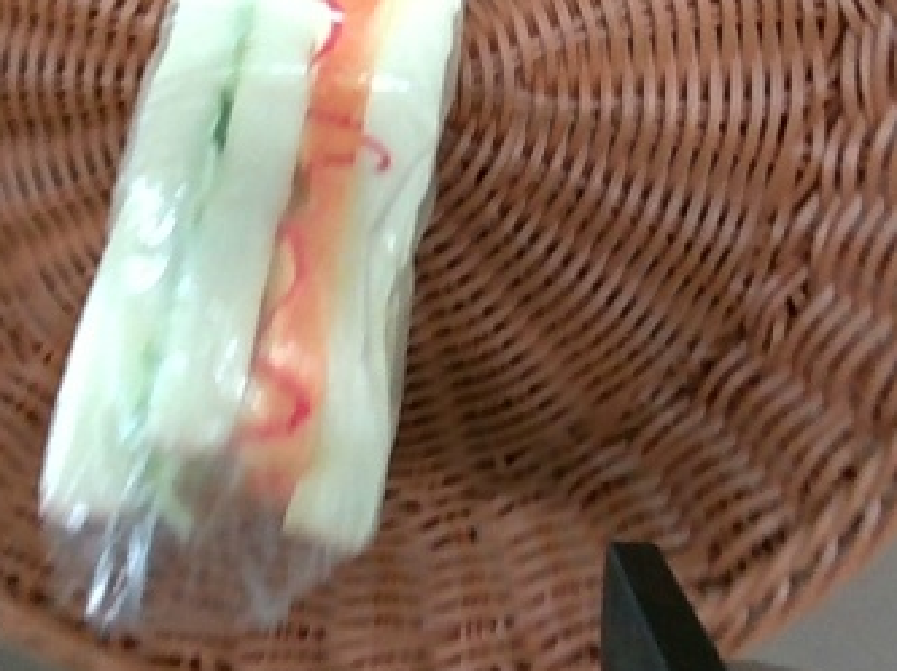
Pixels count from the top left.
Question: you're the gripper. is the basket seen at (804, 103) less than 20 centimeters from your fingertips?
Answer: Yes.

Question: How far ahead of the fingertips is the sandwich, measured along the gripper's pointing direction, in cm? Digits only.
Answer: 2.0

Question: In the wrist image, what vertical offset does the sandwich have from the end effector's pointing axis, in cm? Digits only. Positive means down.
Answer: -5.7

